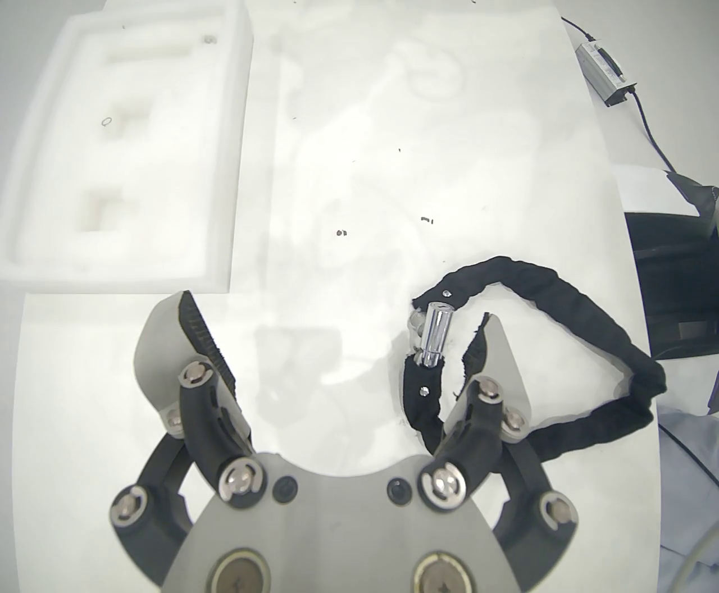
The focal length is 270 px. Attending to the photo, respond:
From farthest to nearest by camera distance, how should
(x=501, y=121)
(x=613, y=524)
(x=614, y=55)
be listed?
(x=614, y=55), (x=501, y=121), (x=613, y=524)

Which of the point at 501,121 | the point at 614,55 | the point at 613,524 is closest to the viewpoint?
the point at 613,524

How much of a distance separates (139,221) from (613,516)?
1.542ft

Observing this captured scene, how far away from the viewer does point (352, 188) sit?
256mm

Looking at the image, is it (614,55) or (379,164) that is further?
(614,55)

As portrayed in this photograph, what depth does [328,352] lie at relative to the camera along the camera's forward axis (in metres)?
0.228

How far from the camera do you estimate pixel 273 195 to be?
0.835 ft

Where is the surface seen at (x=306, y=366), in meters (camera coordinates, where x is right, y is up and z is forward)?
(-0.031, -0.055, 0.226)

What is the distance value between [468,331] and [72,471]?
35.4cm

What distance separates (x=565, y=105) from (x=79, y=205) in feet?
1.625

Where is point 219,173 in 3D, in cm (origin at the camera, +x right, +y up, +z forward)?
(-10.6, 10.9, 22.4)

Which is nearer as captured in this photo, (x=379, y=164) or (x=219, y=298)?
(x=219, y=298)

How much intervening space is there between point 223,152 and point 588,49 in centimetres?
158.6

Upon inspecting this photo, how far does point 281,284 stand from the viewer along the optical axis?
0.239 m

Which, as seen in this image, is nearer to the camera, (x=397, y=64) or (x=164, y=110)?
(x=164, y=110)

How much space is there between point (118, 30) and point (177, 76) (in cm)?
11.4

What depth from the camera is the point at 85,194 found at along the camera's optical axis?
219mm

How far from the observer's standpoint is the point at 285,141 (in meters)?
0.265

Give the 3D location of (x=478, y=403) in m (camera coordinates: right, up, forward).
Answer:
(0.040, -0.031, 0.080)

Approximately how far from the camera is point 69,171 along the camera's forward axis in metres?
0.221

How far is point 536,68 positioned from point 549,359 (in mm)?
325

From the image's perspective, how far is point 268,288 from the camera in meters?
0.238

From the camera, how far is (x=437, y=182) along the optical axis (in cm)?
25.8
